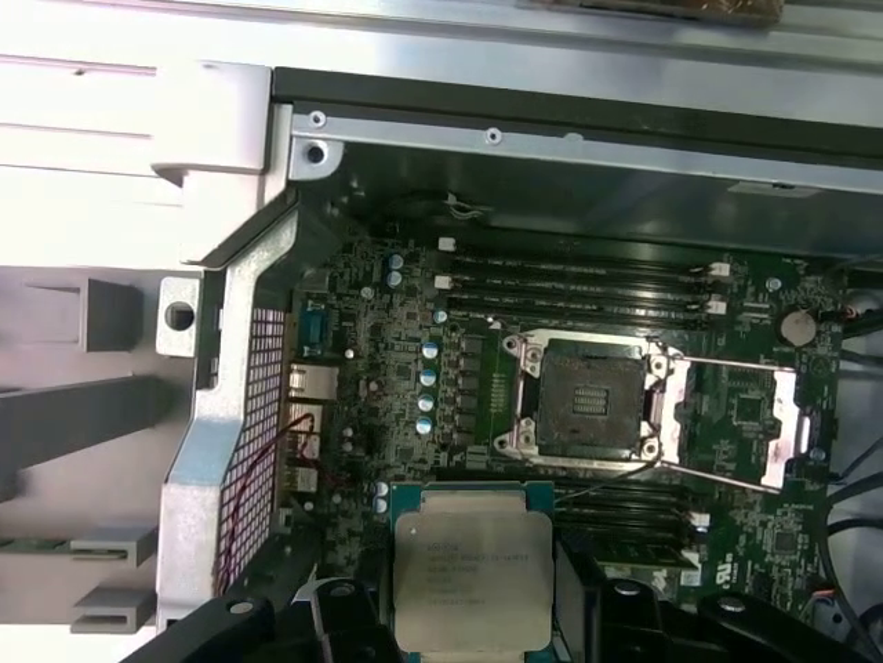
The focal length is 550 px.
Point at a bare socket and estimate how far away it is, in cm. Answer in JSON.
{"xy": [589, 401], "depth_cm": 30.6}
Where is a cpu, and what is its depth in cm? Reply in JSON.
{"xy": [473, 568], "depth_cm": 14.7}
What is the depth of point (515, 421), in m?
0.30
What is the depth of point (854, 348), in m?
0.33
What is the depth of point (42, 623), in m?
0.32
